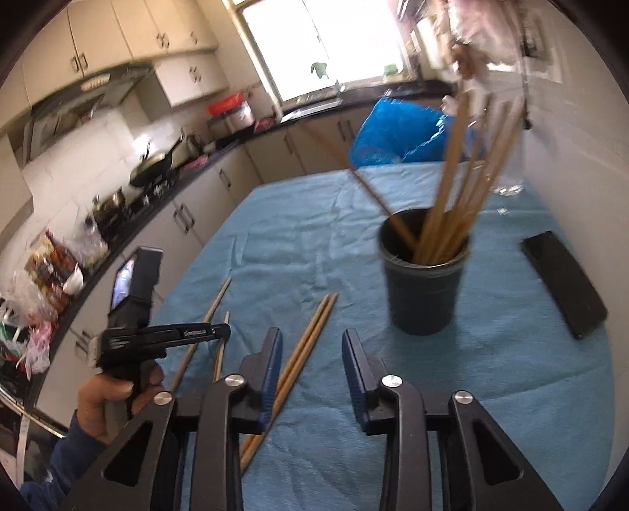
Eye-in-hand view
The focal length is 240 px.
**is the black cup at (x=425, y=283) more distant from the lens than point (x=471, y=313)
True or false?**
False.

**Which object has the greater depth, point (x=472, y=371) or point (x=263, y=133)?**
Point (x=263, y=133).

**How much farther off is point (x=134, y=186) than point (x=396, y=294)?**
Roughly 35.1 inches.

**Please verify whether the lens is less than 20 inches from point (x=191, y=350). True or false?**
True.

**What's the depth to point (x=280, y=229)?**
Roughly 17.8 inches.

**Quick check: how far is point (x=471, y=313) from the black cup at (x=425, y=283)?**
Roughly 4.0 inches.

